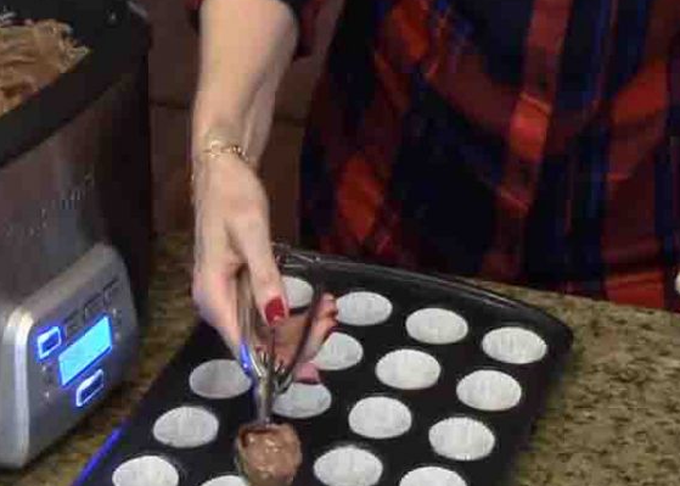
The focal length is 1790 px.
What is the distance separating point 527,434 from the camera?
40.9 inches

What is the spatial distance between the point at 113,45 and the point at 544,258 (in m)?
0.45

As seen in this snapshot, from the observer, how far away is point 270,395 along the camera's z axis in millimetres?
1001

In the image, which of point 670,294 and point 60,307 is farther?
point 670,294

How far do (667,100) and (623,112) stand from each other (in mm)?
32

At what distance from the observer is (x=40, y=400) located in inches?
39.5

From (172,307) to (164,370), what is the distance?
4.8 inches

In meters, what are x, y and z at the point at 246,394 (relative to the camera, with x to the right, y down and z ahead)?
(-0.06, 0.09, 1.06)

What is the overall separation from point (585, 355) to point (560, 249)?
221 mm

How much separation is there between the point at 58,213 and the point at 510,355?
0.97 feet

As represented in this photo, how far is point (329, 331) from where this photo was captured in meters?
1.02

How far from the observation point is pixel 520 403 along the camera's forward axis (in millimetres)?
1053

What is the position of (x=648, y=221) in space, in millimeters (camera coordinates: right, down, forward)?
(231, -16, 1357)

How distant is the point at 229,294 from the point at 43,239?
109 millimetres

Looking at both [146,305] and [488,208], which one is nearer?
[146,305]

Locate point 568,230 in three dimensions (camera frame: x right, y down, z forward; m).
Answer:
(0.17, -0.01, 1.35)

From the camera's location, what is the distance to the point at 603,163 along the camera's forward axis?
1.32m

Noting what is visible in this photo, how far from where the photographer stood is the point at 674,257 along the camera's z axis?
4.51 feet

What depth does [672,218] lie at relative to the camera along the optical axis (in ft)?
4.46

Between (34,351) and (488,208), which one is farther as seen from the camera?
(488,208)

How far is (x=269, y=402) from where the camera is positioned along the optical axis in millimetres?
999
